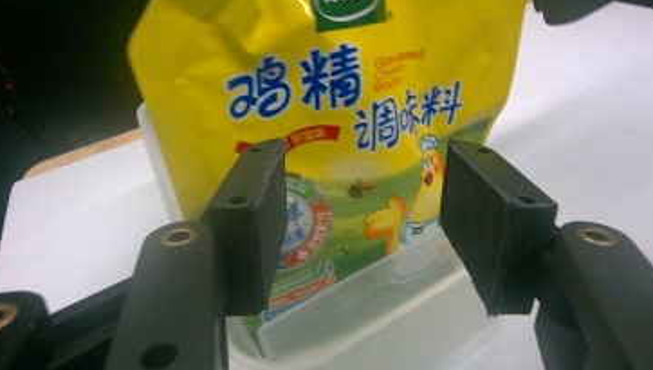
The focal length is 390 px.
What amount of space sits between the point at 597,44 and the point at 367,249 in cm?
48.0

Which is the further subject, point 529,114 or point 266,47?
point 529,114

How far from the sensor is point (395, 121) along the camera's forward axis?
155 mm

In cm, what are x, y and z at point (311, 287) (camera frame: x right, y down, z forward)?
(-0.7, 4.6, 17.6)

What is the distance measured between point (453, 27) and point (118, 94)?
1.82 meters

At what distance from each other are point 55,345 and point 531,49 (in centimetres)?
54.9

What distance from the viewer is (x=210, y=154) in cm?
14.3

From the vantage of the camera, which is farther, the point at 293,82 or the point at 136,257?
the point at 136,257

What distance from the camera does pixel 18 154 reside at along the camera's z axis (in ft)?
4.18

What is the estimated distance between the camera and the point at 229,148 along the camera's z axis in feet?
0.48

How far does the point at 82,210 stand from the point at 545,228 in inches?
14.69

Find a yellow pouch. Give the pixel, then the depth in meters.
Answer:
[338,101], 0.146 meters

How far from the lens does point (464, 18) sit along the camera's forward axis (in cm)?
15.4

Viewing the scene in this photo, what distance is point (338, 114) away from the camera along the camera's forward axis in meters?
0.15

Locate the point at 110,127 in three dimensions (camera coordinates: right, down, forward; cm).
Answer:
(-95.7, -25.7, 176.8)

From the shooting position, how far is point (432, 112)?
6.79 inches

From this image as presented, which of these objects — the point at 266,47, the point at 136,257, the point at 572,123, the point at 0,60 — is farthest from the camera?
the point at 0,60

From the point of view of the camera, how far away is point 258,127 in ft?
0.48

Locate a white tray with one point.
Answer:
(365,325)
